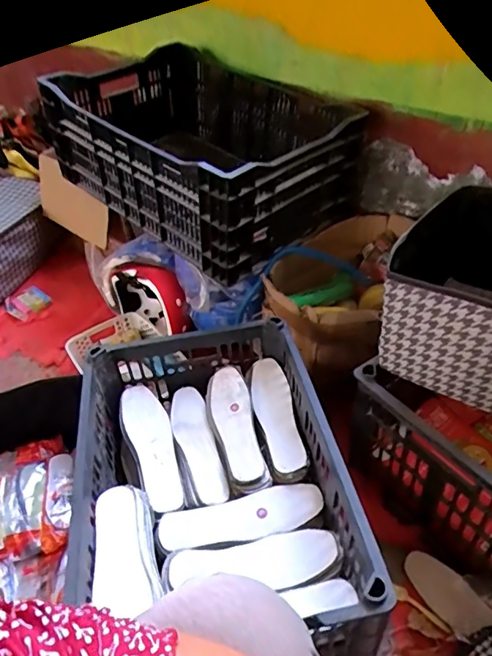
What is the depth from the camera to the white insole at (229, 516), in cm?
70.2
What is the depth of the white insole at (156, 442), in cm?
79.1
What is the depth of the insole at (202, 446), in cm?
80.7
